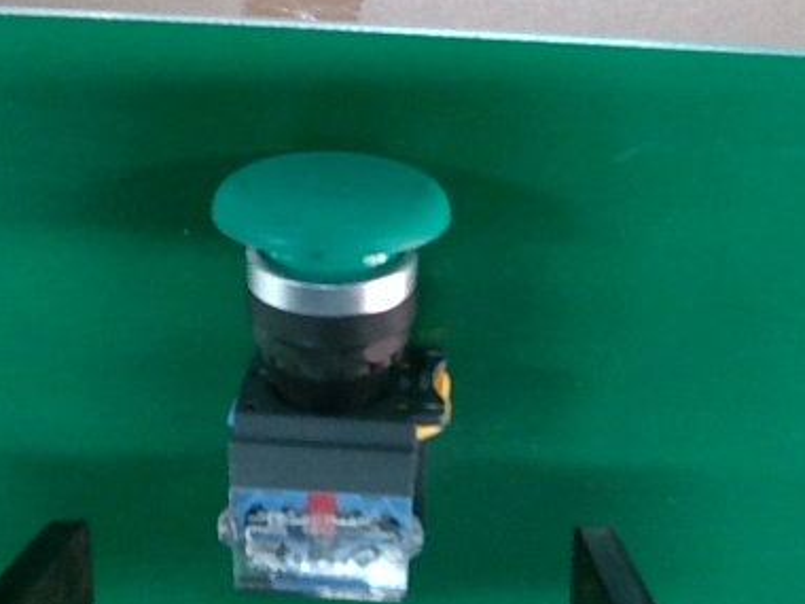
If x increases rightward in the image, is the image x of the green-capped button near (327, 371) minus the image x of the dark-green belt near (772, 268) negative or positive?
negative
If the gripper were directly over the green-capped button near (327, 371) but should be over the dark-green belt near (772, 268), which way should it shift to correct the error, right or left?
right
